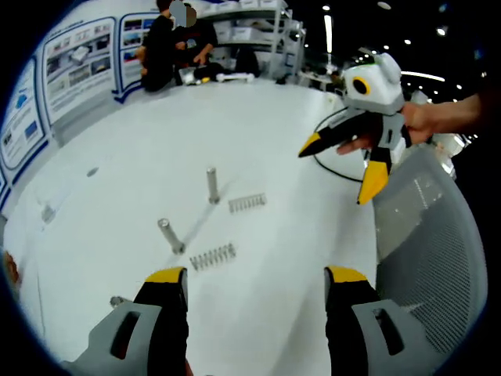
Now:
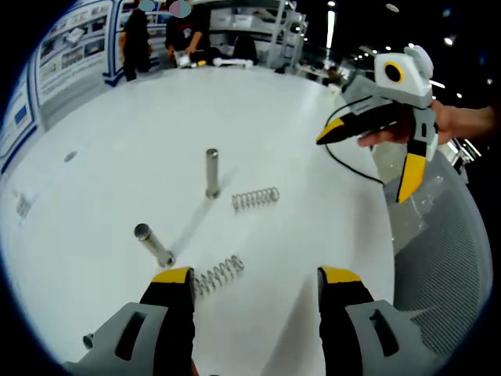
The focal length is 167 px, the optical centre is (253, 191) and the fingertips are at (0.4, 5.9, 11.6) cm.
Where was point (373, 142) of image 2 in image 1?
[350, 150]
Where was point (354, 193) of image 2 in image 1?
[339, 196]
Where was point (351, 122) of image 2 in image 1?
[327, 135]
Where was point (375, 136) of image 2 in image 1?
[351, 145]
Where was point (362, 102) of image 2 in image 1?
[339, 114]
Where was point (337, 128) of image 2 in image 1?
[315, 141]
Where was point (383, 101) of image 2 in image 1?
[356, 112]
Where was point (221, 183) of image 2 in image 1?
[220, 192]
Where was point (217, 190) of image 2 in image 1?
[217, 197]
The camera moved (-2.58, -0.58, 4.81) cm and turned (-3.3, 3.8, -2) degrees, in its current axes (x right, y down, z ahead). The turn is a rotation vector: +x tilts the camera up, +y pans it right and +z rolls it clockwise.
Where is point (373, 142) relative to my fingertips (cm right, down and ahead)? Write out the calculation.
In image 1: (350, 150)
Lens distortion: too large to triangulate
Depth ≈ 17.9 cm
Right of the camera ≈ 16.7 cm
Down from the camera ≈ -6.9 cm
Offset = (right, down, depth) − fingertips = (16.7, -6.9, 17.9) − (0.4, 5.9, 11.6) = (16.3, -12.8, 6.3) cm
If I closed now, would that point be between the fingertips? no
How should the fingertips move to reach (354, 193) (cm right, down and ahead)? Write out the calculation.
In image 1: (339, 196)
Lens distortion: too large to triangulate
Depth ≈ 23.0 cm
Right of the camera ≈ 16.0 cm
Down from the camera ≈ 0.2 cm
Offset = (right, down, depth) − fingertips = (16.0, 0.2, 23.0) − (0.4, 5.9, 11.6) = (15.6, -5.7, 11.4) cm
If I closed now, would that point be between the fingertips? no
